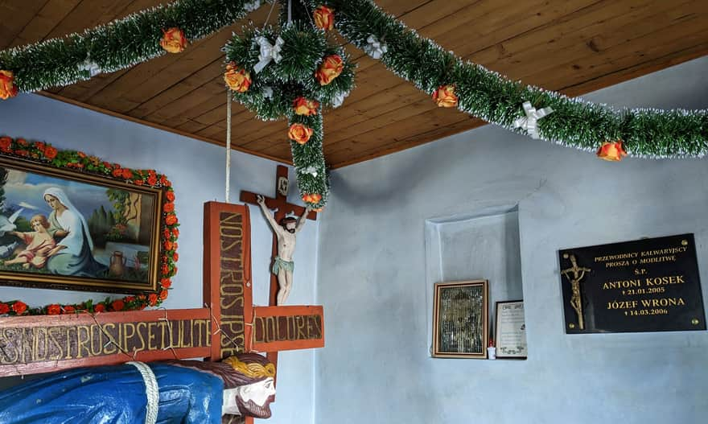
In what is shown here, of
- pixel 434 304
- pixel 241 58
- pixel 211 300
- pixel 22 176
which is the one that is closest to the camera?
pixel 241 58

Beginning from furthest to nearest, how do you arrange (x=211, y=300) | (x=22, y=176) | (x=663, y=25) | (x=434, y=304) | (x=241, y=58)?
(x=434, y=304) > (x=22, y=176) > (x=663, y=25) > (x=211, y=300) > (x=241, y=58)

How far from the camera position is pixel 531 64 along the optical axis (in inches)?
104

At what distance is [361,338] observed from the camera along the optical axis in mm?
3676

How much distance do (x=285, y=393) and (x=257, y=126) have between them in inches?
65.2

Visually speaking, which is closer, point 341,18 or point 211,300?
point 341,18

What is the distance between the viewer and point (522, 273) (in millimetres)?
2973

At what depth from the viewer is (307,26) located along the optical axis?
1.54 m

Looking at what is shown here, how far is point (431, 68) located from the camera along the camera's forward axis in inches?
58.6

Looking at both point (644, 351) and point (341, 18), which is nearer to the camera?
point (341, 18)

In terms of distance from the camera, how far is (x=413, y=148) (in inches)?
144

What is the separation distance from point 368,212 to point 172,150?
1.28 m

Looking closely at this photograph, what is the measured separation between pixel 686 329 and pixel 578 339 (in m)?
0.46

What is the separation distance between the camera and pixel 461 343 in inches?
126

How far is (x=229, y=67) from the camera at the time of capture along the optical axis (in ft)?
4.64

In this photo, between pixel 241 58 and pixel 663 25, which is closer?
pixel 241 58

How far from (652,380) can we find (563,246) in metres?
0.70

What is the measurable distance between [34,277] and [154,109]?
3.38 ft

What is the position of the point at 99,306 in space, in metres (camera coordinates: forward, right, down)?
(2.88, -1.26, 0.46)

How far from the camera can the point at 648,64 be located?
2650 millimetres

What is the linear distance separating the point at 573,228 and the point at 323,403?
1.94 meters

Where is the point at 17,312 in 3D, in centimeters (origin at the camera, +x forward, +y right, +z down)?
(263, -151, 45)

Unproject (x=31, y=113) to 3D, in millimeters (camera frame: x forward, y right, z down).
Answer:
(2844, -1567, -477)
